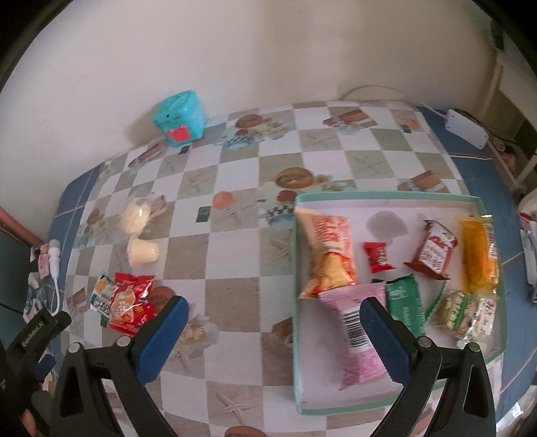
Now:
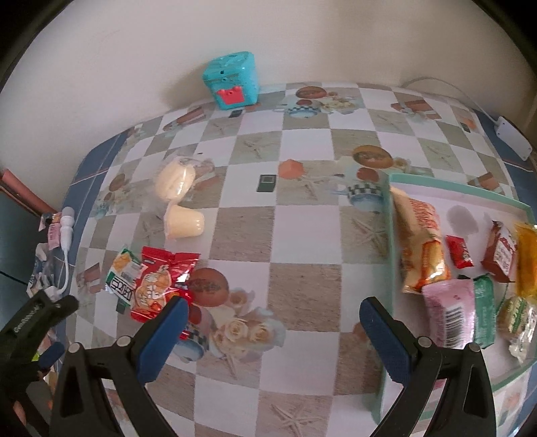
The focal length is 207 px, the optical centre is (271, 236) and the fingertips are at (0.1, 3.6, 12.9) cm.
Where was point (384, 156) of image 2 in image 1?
[305, 176]
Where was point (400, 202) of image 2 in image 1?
[302, 221]
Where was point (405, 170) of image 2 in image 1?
[325, 186]
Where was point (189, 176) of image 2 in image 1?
[145, 214]
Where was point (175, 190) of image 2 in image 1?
[134, 226]
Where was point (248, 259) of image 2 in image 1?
[190, 278]
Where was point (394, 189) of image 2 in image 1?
[300, 209]
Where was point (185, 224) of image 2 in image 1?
[143, 253]
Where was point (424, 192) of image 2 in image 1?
[340, 205]
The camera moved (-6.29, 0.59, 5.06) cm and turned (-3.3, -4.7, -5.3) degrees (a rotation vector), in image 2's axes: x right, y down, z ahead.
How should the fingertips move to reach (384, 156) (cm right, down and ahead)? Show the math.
In image 1: (305, 176)
Lens distortion: too large to triangulate
Depth by eye ≈ 21.8 cm
Right of the camera ≈ 14.1 cm
Down from the camera ≈ -10.1 cm
From the fingertips = (right, down, depth) - fingertips = (14.1, -10.1, 21.8) - (0.1, 3.6, 12.9) = (14.0, -13.7, 8.9) cm
Between the fingers? no
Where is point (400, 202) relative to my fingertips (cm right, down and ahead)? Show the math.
In image 1: (302, 221)
Lens distortion: too large to triangulate
Depth by eye ≈ 15.4 cm
Right of the camera ≈ 11.3 cm
Down from the camera ≈ -3.0 cm
From the fingertips = (right, down, depth) - fingertips = (11.3, -3.0, 15.4) - (0.1, 3.6, 12.9) = (11.2, -6.6, 2.5) cm
Between the fingers? no
